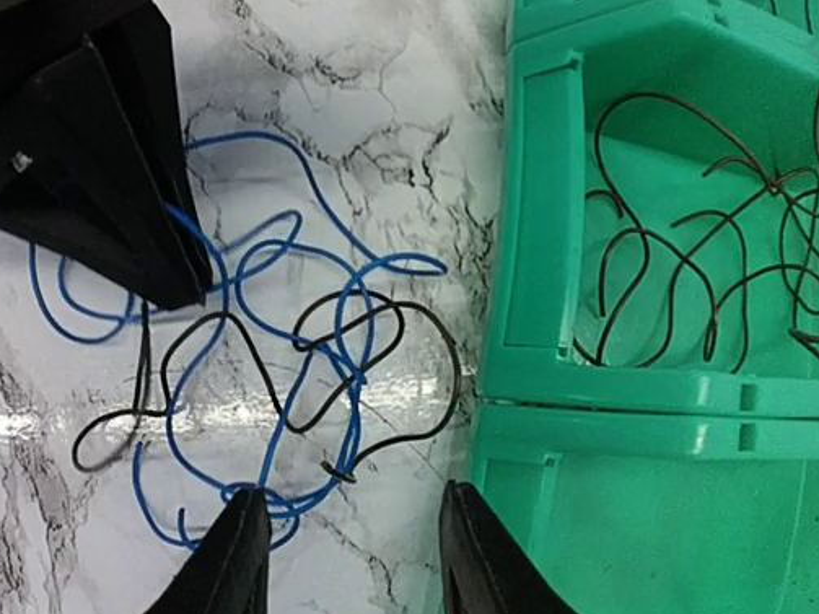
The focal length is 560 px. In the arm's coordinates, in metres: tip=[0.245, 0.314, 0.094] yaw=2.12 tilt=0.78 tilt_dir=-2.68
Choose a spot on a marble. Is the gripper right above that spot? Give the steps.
Marble: pixel (370, 57)
Spot straight below the gripper: (335, 468)
Error right in the picture ≈ 0.015 m
Error up in the picture ≈ 0.155 m
Picture right, in the arm's axes = (cos(yaw), sin(yaw)) = (cos(2.12), sin(2.12)) = (-0.522, 0.853)
Picture up, in the arm's axes = (-sin(yaw), cos(yaw)) = (-0.853, -0.522)
Move = error right × picture right + error up × picture up = 0.015 × (-0.522, 0.853) + 0.155 × (-0.853, -0.522) = (-0.140, -0.068) m
New position = tip + move = (0.245, 0.314) + (-0.140, -0.068) = (0.105, 0.246) m
Length of the move = √((-0.140)² + (-0.068)²) = 0.156 m
Lined up (within 0.02 m)? 0.156 ≥ 0.02, so no
